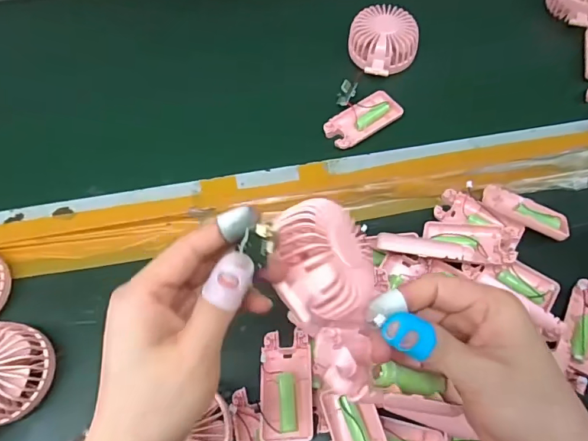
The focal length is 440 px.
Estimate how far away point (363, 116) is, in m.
0.523
